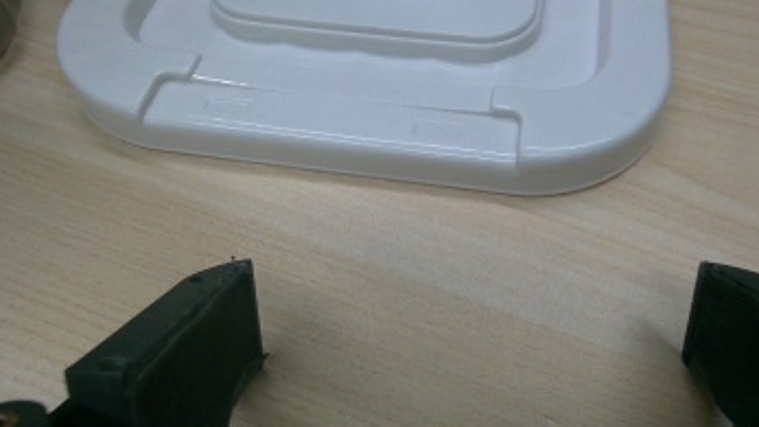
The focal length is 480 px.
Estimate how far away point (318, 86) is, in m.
0.126
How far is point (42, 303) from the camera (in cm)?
10.6
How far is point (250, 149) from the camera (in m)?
0.120
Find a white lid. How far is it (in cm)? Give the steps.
Location: (484, 88)
Opposite edges: (79, 90), (666, 90)
Span in the image = 666 - 79 = 587 px
Real span ≈ 14.8 cm
Depth = focal length · real span / span in the image = 480 · 14.8 / 587 = 12.1 cm
